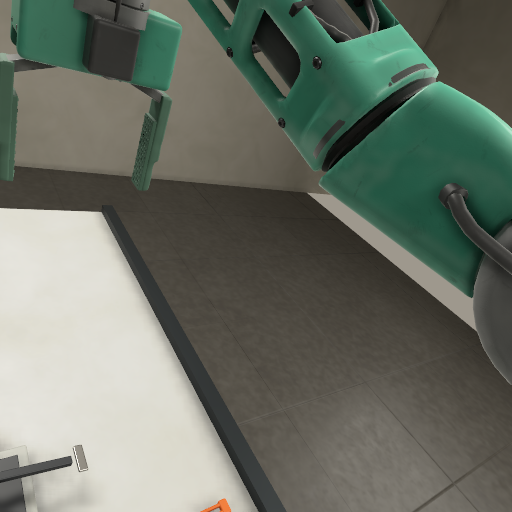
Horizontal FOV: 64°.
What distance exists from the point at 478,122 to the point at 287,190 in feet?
14.536

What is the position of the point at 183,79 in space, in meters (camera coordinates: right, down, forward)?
(-0.568, -1.382, 3.223)

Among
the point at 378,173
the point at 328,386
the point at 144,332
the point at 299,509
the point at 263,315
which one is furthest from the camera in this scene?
the point at 263,315

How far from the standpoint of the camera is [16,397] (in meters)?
0.662

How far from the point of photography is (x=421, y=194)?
0.606 ft

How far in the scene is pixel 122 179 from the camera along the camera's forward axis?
337.4cm

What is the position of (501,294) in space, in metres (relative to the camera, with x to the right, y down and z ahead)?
(0.099, 0.016, 0.166)

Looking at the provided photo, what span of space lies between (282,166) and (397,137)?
4.209m

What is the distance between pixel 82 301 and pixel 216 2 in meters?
2.889

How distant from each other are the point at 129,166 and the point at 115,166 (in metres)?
0.114

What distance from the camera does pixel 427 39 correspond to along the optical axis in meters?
4.298

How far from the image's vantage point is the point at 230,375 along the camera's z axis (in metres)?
1.980

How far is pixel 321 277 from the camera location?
312.6 centimetres

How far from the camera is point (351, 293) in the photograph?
307.6cm

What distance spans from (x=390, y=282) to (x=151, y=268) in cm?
202.5

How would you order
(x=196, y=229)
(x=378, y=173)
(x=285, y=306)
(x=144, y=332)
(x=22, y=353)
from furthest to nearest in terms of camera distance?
(x=196, y=229) > (x=285, y=306) > (x=144, y=332) > (x=22, y=353) > (x=378, y=173)

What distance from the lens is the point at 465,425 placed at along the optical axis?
2259mm

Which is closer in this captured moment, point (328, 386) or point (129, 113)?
point (328, 386)

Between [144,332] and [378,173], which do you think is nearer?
[378,173]

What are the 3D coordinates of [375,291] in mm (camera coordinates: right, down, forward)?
(939, 279, 3236)

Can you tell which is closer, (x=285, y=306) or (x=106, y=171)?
(x=285, y=306)

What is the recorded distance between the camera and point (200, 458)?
2.235 feet

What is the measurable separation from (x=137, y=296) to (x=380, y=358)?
193.6 cm
